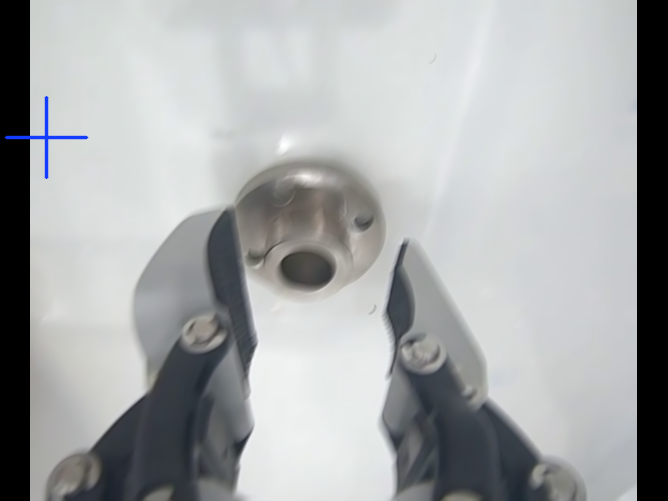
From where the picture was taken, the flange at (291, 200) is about 5.2 in away.
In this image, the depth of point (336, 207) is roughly 5.3 in.
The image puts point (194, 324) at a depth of 3.4 in.
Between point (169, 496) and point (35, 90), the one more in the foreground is point (169, 496).
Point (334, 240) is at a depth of 5.1 in.
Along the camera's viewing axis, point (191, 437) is 2.7 in out.
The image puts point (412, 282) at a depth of 4.4 in.
